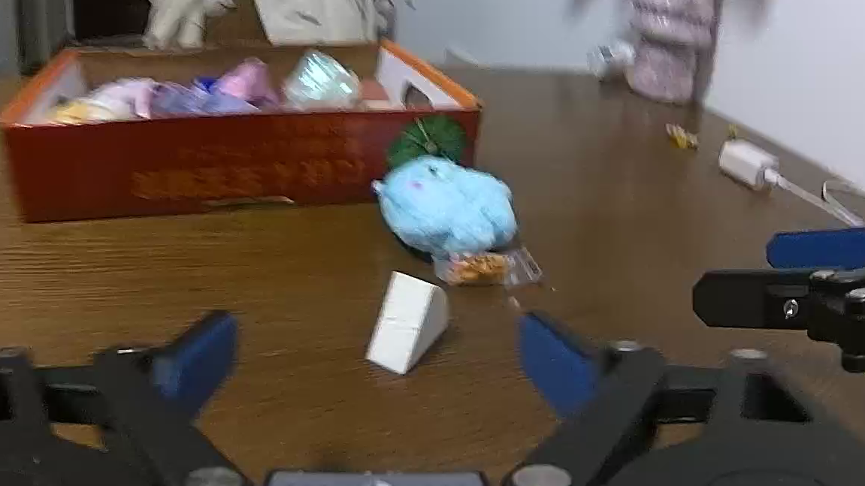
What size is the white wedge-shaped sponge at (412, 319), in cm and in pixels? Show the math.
Actual size ≈ 4.6 cm
Edge pixels: (395, 374), (425, 281)
Size in pixels = √((425 - 395)² + (374 - 281)²) = 98 px
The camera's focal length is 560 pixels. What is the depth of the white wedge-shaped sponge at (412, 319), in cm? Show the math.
Depth = focal length · actual size / size in pixels = 560 · 4.6 / 98 = 26.3 cm
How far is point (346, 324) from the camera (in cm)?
27.8
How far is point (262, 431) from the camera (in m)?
0.209
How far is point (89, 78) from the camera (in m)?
0.504
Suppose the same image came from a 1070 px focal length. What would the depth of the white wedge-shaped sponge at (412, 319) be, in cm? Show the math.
Depth = focal length · actual size / size in pixels = 1070 · 4.6 / 98 = 50.2 cm
